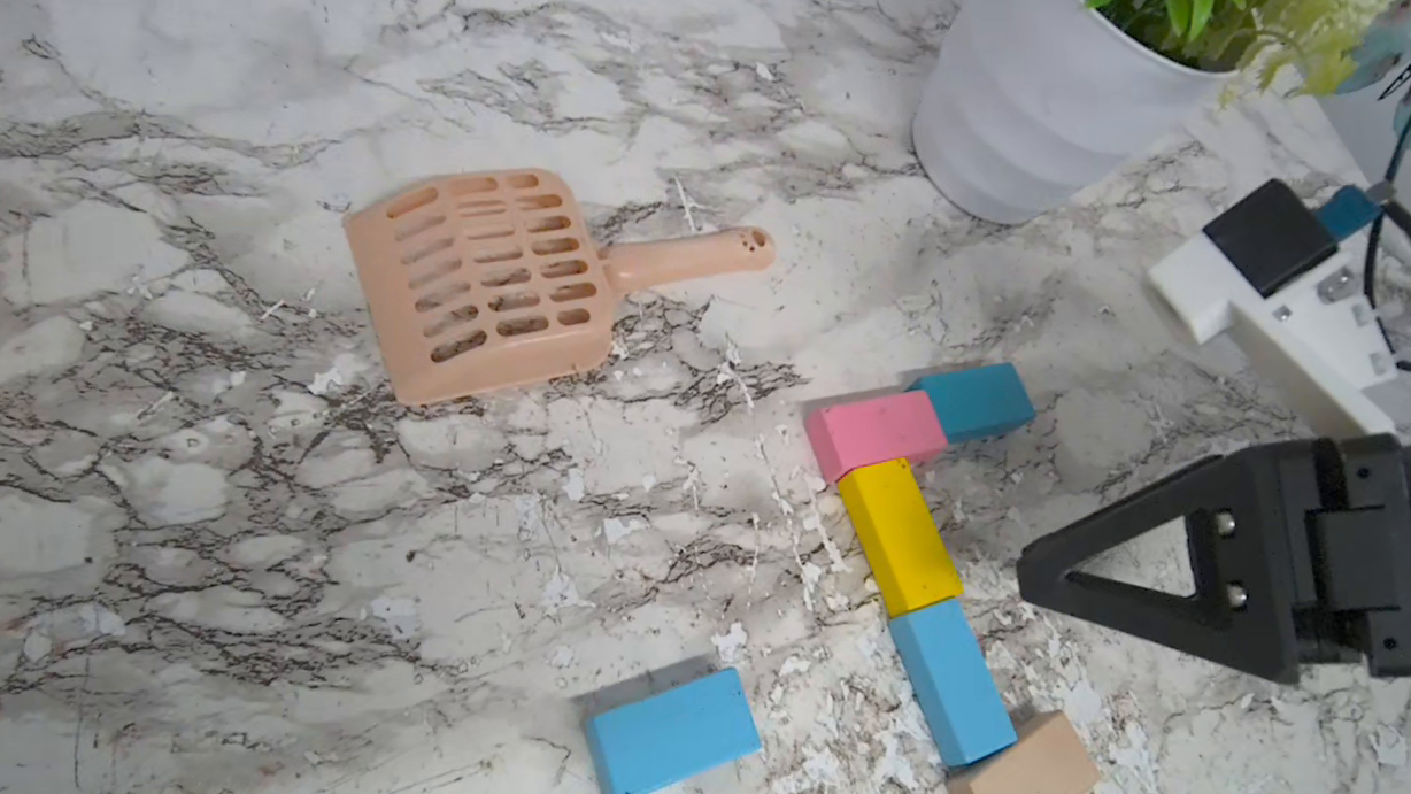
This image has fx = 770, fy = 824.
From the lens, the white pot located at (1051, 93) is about 36.6 centimetres away.
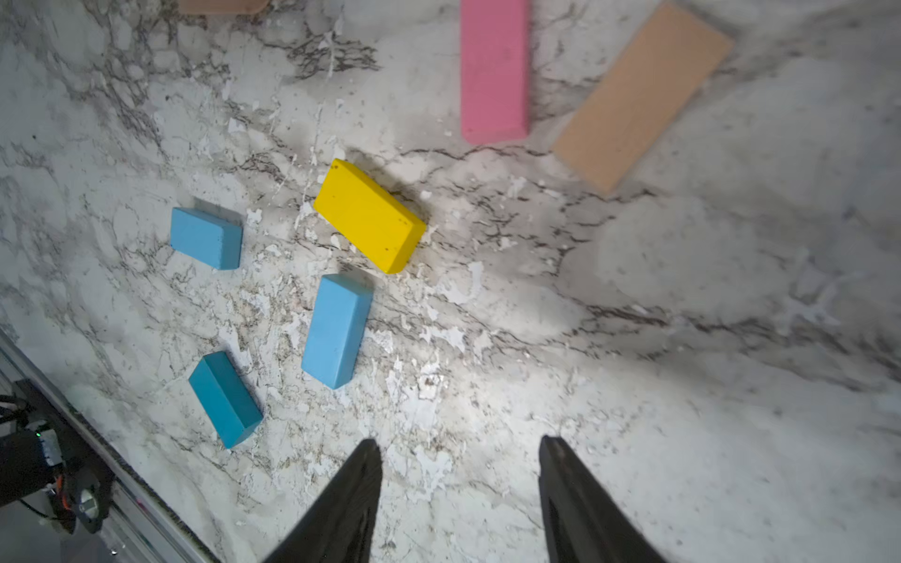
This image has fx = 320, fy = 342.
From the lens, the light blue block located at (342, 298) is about 17.8 centimetres away.
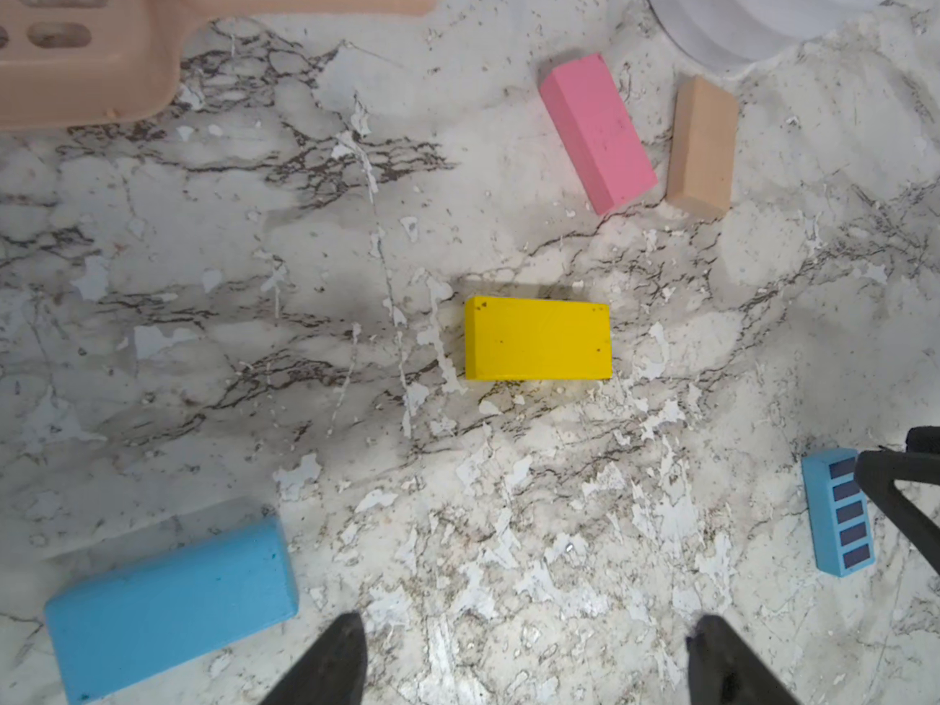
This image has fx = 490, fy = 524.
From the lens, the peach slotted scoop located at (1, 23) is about 13.1 centimetres away.
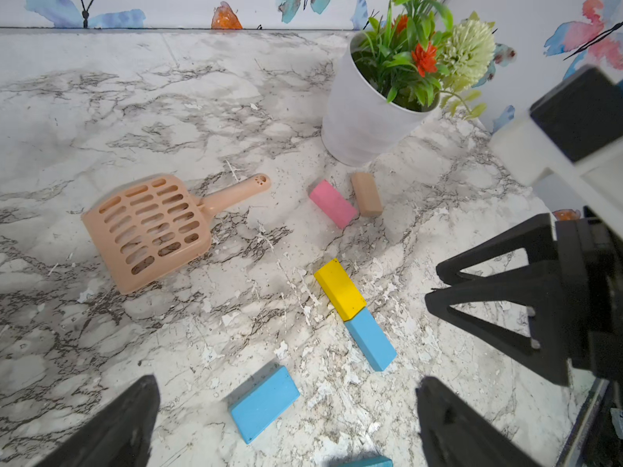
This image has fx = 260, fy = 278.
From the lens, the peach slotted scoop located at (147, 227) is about 24.4 centimetres away.
